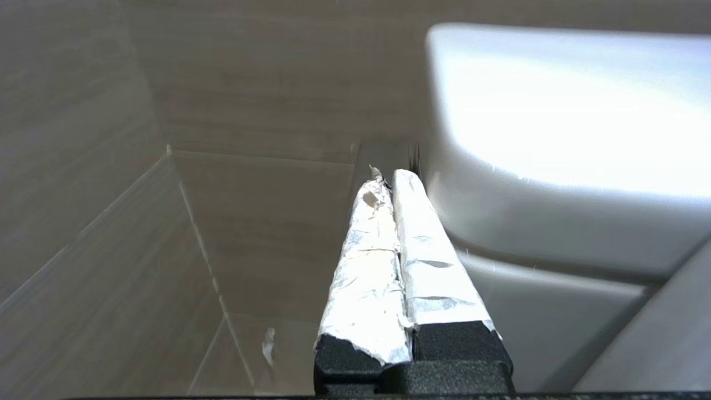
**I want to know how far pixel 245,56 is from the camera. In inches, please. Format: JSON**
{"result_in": 12.4}

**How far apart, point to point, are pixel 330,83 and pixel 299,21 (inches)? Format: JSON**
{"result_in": 2.3}

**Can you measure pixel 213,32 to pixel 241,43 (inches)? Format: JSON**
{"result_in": 1.0}

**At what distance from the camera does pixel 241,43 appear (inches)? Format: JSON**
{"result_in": 12.2}

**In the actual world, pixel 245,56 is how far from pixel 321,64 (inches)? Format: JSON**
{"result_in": 2.7}

